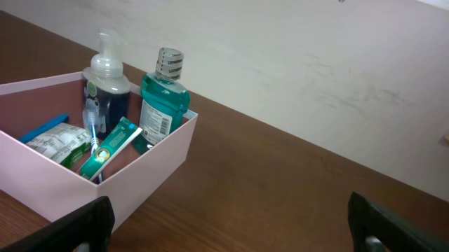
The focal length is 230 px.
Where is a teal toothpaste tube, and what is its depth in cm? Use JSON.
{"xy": [127, 130], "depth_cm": 32.7}
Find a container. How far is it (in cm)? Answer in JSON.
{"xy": [50, 189], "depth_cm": 21.1}
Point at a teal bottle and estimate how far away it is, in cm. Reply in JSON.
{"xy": [165, 102], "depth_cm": 30.1}
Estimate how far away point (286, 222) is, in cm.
34.2
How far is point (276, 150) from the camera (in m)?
0.52
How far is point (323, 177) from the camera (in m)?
0.48
